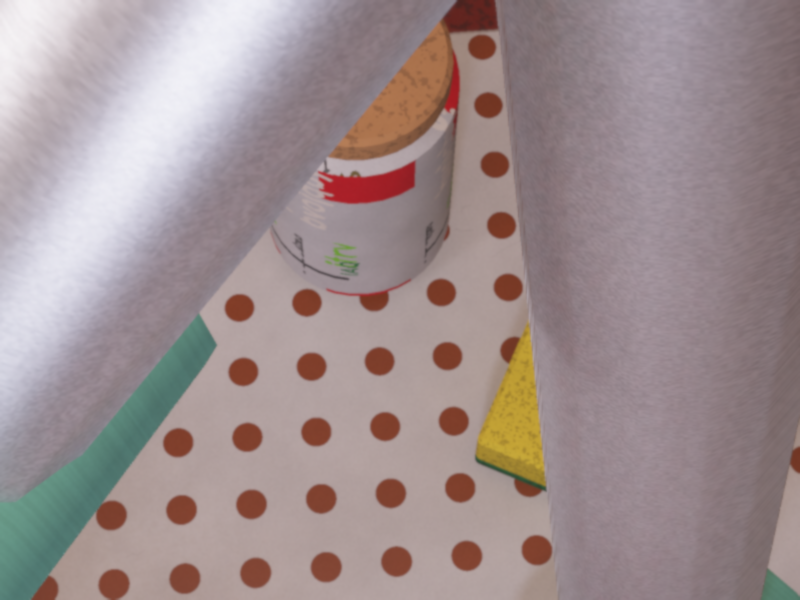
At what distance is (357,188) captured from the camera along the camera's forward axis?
719mm

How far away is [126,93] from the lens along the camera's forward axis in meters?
0.22

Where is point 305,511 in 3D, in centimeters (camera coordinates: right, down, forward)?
(-3.6, 8.1, 79.6)

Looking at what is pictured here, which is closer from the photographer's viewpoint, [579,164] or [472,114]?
[579,164]

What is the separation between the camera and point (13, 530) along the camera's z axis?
0.29 metres

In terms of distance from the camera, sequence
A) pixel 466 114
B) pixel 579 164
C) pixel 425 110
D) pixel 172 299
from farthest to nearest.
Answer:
pixel 466 114
pixel 425 110
pixel 579 164
pixel 172 299

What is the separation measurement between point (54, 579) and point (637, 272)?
51.5 centimetres

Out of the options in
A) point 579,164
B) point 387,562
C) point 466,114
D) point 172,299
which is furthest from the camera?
point 466,114

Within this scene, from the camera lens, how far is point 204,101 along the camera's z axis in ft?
0.72

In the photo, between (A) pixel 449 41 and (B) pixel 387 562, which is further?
(B) pixel 387 562

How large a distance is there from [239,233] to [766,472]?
0.632 feet

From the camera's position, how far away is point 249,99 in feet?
0.72

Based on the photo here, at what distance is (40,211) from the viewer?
0.768ft

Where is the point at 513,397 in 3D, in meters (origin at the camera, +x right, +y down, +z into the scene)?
(0.043, 0.037, 0.782)

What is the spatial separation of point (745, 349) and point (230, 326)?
19.53 inches

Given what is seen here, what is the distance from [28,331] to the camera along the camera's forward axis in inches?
9.86

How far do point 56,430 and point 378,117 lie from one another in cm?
43.1

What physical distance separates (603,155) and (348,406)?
533mm

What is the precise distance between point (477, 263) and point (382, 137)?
0.15m

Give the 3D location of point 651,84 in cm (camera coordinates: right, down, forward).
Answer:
(3.2, -2.7, 26.0)

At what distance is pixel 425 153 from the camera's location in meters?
0.71

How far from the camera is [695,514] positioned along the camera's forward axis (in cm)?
41.2
